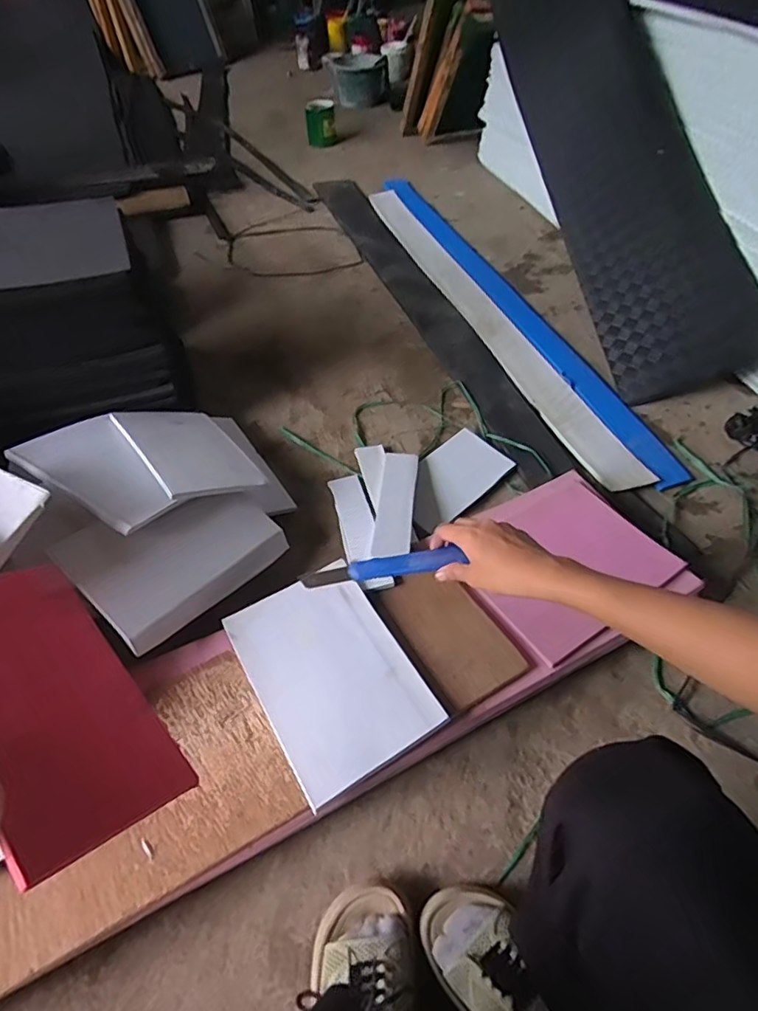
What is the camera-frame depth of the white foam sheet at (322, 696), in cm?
69.3
